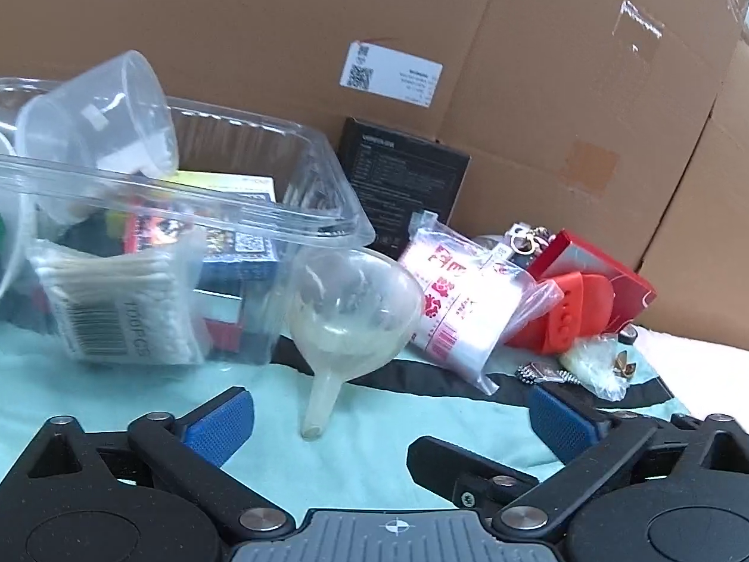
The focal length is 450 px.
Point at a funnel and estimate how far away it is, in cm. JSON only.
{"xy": [357, 304], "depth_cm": 26.1}
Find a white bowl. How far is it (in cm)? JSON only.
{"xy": [16, 235], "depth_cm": 17.3}
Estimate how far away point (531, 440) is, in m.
0.29
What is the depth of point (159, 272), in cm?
18.6
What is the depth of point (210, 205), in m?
0.15
